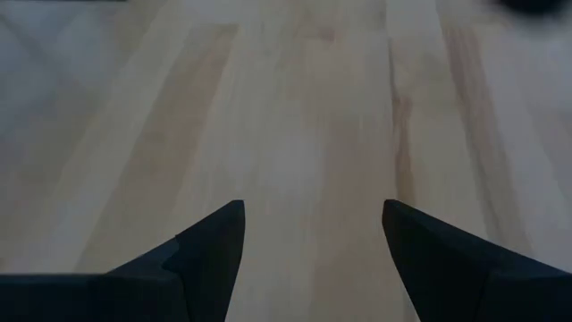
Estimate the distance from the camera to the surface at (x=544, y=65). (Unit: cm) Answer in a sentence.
The picture puts the surface at (x=544, y=65) at a depth of 22.3 centimetres.
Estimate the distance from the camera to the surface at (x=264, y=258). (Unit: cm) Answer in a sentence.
The picture puts the surface at (x=264, y=258) at a depth of 16.3 centimetres.
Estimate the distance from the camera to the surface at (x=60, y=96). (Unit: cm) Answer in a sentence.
The picture puts the surface at (x=60, y=96) at a depth of 24.8 centimetres.
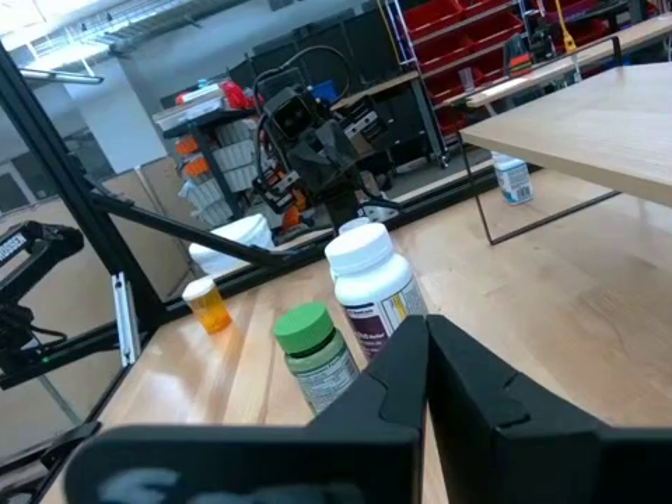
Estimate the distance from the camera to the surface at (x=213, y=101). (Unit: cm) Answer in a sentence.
The picture puts the surface at (x=213, y=101) at a depth of 249.7 centimetres.
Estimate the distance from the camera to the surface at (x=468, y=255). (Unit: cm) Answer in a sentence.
The picture puts the surface at (x=468, y=255) at a depth of 55.3 centimetres.
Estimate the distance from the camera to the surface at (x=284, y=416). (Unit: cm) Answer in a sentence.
The picture puts the surface at (x=284, y=416) at a depth of 41.0 centimetres.
